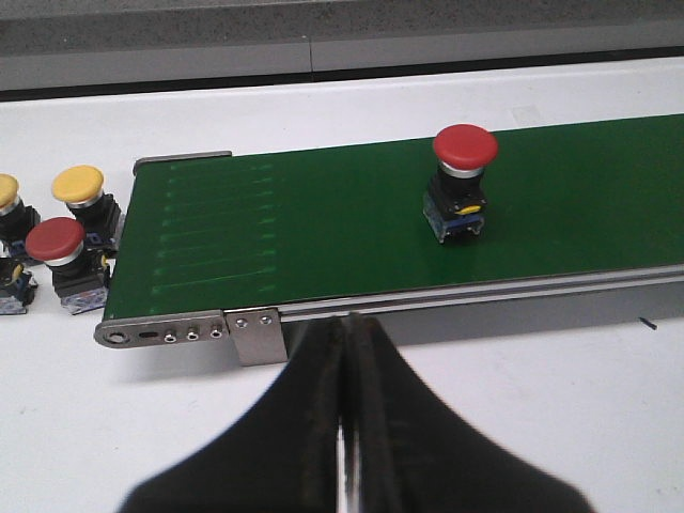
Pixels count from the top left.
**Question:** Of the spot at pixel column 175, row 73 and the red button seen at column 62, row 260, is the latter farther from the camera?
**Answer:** Nope.

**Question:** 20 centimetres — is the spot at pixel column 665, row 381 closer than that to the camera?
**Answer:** Nope.

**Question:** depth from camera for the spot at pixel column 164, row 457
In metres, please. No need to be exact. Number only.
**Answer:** 0.34

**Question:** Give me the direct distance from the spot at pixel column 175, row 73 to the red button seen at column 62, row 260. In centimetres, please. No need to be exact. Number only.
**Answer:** 31

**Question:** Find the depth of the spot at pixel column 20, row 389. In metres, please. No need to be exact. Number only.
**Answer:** 0.38

